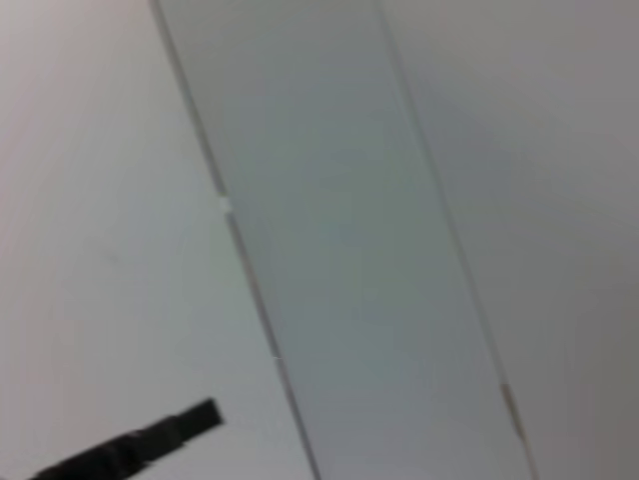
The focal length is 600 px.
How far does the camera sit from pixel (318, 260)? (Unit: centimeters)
Measured from the camera, pixel (318, 260) is 67.2 cm away.

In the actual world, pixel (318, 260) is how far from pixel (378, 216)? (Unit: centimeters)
Pixel (318, 260) and pixel (378, 216) sit about 13.3 cm from each other.

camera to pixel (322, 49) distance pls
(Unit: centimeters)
Pixel (322, 49) appears at a camera distance of 55.3 cm.

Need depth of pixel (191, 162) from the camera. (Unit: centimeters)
The camera sees pixel (191, 162) at a depth of 77.4 cm.

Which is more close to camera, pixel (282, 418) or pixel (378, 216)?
Looking at pixel (282, 418) and pixel (378, 216), what sits nearer the lens is pixel (378, 216).

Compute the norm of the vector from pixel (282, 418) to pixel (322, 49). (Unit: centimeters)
In the real scene, pixel (282, 418) and pixel (322, 49) are separated by 48.9 cm, point to point.

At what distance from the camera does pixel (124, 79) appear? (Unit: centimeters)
The distance between the camera and pixel (124, 79) comes out to 73.6 cm.

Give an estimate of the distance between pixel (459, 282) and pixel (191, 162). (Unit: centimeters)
Straight-line distance, pixel (459, 282) to pixel (191, 162): 41.7 cm.

